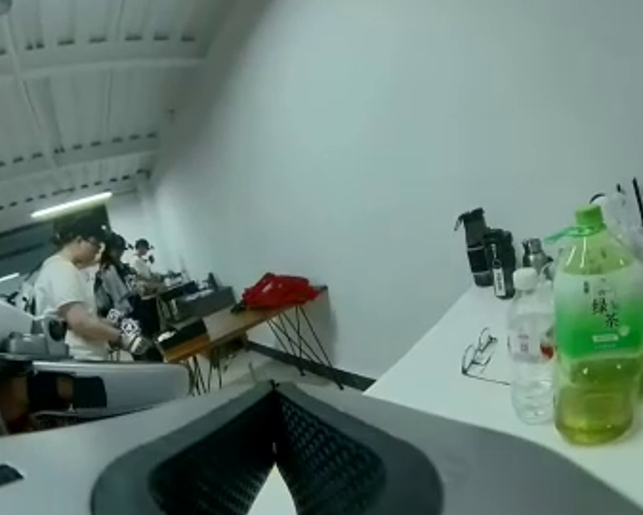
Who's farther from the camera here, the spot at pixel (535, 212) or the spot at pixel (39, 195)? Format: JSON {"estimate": "spot at pixel (39, 195)"}
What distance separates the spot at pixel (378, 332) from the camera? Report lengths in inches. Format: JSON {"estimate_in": 63.2}
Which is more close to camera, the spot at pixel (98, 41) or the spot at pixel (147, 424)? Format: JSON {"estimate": "spot at pixel (147, 424)"}
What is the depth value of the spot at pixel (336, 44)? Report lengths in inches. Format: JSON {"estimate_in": 45.8}
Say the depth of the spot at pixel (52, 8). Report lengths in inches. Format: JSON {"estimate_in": 35.8}
